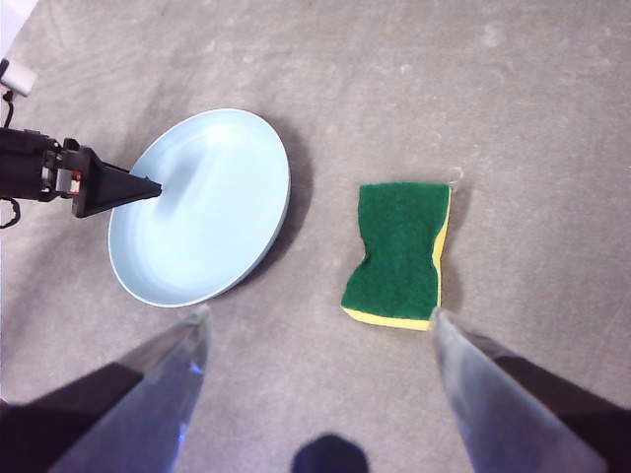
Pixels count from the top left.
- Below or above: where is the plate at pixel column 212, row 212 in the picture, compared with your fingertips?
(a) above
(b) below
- a
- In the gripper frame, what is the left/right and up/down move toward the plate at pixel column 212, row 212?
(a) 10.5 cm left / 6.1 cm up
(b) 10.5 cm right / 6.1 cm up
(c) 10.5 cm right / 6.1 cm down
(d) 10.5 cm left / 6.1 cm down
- d
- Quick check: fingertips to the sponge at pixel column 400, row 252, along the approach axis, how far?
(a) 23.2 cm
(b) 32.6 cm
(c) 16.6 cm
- c
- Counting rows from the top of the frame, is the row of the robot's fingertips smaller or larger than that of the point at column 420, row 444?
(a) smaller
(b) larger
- a
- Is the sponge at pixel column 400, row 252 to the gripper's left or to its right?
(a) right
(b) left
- a
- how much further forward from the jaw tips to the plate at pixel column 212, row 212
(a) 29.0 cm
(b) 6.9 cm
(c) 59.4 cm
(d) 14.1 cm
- a
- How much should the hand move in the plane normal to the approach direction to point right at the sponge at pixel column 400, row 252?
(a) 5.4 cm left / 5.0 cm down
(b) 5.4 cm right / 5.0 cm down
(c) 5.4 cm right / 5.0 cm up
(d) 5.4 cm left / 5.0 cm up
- b
